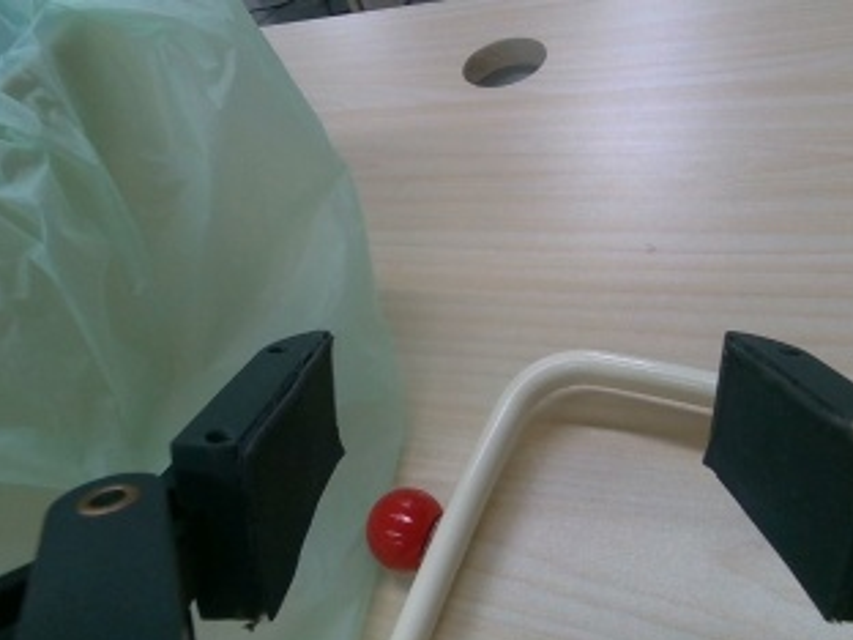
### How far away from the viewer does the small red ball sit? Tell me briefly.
Somewhere near 18cm.

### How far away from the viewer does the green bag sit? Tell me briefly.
Somewhere near 14cm.

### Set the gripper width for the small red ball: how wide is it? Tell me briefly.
Probably around 2cm.

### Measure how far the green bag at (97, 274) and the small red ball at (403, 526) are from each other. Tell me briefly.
About 11cm, straight-line.

